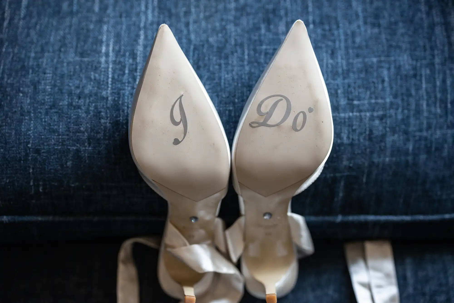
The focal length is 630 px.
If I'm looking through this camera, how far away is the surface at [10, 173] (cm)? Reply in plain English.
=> The z-distance from the camera to the surface at [10, 173] is 53.9 centimeters.
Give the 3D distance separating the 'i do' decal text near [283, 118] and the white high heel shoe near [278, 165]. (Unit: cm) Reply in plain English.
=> The actual distance between the 'i do' decal text near [283, 118] and the white high heel shoe near [278, 165] is close to 3.8 centimeters.
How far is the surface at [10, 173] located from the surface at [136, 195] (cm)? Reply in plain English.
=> The distance separating the surface at [10, 173] and the surface at [136, 195] is roughly 10.9 centimeters.
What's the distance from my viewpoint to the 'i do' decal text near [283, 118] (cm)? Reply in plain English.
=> Along the camera's viewing axis, the 'i do' decal text near [283, 118] is 50.2 centimeters out.
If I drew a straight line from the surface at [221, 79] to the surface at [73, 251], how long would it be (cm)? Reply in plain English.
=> The straight-line distance between the surface at [221, 79] and the surface at [73, 251] is 20.7 centimeters.
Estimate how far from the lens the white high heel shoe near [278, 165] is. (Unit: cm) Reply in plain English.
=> As far as I can tell, the white high heel shoe near [278, 165] is 50.0 centimeters from the camera.
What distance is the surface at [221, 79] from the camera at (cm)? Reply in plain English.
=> Measured from the camera, the surface at [221, 79] is 55.8 centimeters away.
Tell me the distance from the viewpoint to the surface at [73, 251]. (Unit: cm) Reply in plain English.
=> Along the camera's viewing axis, the surface at [73, 251] is 57.9 centimeters out.
